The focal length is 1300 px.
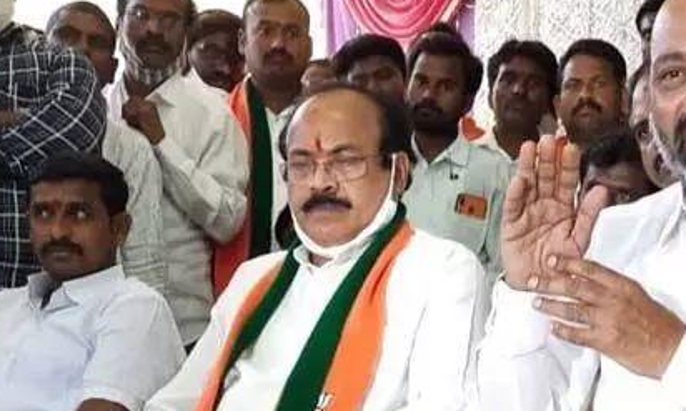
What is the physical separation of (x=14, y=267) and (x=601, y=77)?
1.91 metres

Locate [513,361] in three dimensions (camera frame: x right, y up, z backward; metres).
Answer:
(0.29, -0.27, -2.18)

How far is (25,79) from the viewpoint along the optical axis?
3.65 metres

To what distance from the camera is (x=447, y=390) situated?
2.52 meters

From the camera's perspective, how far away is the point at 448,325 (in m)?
2.59

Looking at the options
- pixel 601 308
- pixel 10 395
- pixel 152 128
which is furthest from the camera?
pixel 152 128

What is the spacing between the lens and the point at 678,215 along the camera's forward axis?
7.17 ft

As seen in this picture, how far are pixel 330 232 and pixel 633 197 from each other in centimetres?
85

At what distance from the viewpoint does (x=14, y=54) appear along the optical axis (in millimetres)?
3677

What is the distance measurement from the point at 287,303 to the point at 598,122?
1.67 metres

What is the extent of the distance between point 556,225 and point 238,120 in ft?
9.08

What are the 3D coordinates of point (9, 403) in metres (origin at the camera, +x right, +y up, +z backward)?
(-0.79, -0.47, -3.13)

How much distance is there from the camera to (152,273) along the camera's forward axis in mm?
3984

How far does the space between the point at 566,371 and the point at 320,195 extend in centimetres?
80

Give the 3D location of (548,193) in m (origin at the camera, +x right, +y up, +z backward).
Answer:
(0.33, 0.02, -2.08)

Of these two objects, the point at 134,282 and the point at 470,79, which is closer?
the point at 134,282

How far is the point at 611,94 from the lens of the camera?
13.8ft

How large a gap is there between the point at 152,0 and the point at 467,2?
373cm

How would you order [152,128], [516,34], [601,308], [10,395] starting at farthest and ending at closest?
1. [516,34]
2. [152,128]
3. [10,395]
4. [601,308]

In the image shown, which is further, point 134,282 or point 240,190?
point 240,190

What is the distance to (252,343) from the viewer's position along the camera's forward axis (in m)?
2.84

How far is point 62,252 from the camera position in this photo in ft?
10.7

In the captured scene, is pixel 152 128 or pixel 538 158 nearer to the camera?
pixel 538 158
